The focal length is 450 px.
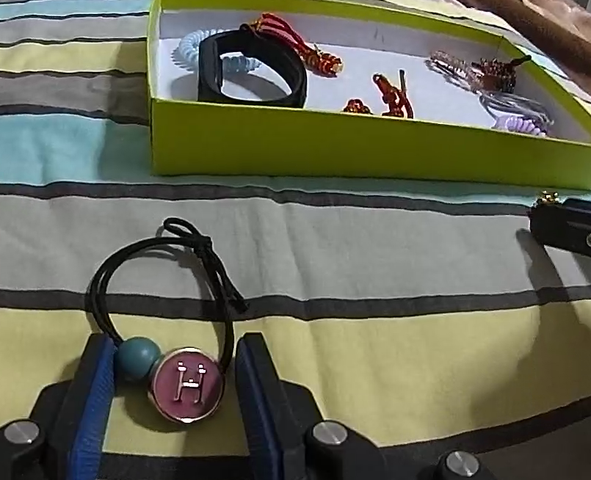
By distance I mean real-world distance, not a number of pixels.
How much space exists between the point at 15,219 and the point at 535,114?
1.018 ft

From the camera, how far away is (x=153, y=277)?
0.457 feet

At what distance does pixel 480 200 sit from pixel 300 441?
16.5cm

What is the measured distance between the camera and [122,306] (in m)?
0.129

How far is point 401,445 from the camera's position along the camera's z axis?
0.391 ft

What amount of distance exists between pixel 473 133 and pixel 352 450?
0.508ft

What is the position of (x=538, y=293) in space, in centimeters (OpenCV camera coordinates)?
(10.8, 2.2, 17.5)

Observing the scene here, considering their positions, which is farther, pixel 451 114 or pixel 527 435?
pixel 451 114

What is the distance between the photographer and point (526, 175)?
220 mm

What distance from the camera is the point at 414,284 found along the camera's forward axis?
162 millimetres

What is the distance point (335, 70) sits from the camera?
25.6 centimetres

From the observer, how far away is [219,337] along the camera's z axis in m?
0.131

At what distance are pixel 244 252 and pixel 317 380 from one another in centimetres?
5.2

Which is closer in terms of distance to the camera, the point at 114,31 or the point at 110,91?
the point at 110,91

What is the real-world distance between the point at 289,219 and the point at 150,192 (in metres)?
0.054

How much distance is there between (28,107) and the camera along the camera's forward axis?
18.5 cm

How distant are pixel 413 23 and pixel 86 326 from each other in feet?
0.989

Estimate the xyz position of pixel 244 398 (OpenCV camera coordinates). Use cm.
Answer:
(-1.1, 3.7, 10.1)

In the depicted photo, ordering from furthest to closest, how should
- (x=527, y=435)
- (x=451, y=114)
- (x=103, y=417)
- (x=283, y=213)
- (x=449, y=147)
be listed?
1. (x=451, y=114)
2. (x=449, y=147)
3. (x=283, y=213)
4. (x=527, y=435)
5. (x=103, y=417)

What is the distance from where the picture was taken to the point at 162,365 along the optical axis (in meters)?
0.110

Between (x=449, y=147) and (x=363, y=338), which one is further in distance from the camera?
(x=449, y=147)

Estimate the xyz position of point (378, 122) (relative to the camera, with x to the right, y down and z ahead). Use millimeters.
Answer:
(34, -45, 173)

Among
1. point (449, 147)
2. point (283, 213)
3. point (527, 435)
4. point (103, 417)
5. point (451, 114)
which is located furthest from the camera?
point (451, 114)
